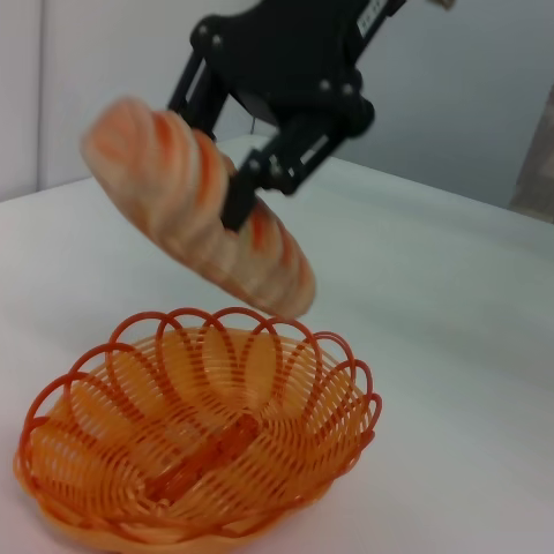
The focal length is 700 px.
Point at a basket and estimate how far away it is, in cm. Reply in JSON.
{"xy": [208, 429], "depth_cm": 35.2}
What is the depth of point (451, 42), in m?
0.869
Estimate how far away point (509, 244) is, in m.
0.718
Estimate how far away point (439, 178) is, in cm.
93.9
